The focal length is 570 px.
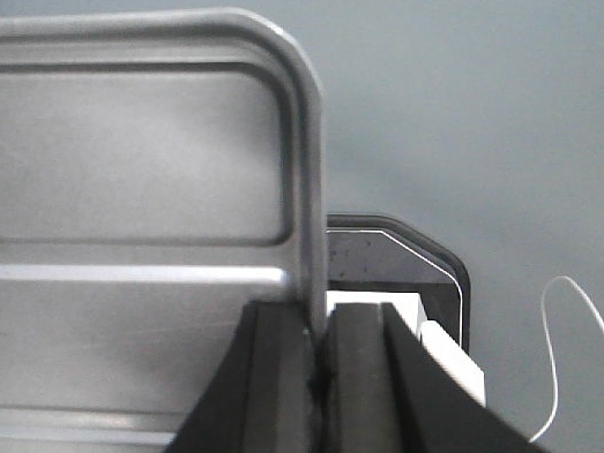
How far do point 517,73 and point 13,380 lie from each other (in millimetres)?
890

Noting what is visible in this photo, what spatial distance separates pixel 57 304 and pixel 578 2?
36.59 inches

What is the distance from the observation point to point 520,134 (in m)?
0.89

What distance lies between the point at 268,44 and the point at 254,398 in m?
0.06

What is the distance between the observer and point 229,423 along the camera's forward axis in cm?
7.9

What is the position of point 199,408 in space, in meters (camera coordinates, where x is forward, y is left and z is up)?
(0.082, 0.014, -0.026)

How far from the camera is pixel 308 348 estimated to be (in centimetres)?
10.1

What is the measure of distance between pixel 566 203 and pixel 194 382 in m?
0.87

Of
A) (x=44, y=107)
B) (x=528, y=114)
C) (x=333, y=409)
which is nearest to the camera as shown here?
(x=333, y=409)

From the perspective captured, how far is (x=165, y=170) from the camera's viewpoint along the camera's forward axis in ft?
0.38

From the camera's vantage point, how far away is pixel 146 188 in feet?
0.38

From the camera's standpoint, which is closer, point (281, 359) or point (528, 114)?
point (281, 359)

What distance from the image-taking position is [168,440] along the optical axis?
13.7 centimetres

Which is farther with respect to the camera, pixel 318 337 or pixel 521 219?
pixel 521 219

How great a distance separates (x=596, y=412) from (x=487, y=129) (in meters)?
0.75

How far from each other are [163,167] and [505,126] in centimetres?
86.3

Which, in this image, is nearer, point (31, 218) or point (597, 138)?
point (31, 218)

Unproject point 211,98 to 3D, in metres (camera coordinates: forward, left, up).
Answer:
(0.110, 0.018, 0.025)

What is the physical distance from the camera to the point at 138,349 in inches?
4.84

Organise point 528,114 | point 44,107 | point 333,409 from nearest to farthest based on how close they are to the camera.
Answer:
point 333,409 < point 44,107 < point 528,114

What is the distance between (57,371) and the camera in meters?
0.13

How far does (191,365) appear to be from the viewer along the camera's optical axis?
126 mm

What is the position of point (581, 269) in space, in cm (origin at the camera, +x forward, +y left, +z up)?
(89.6, -43.9, -6.7)
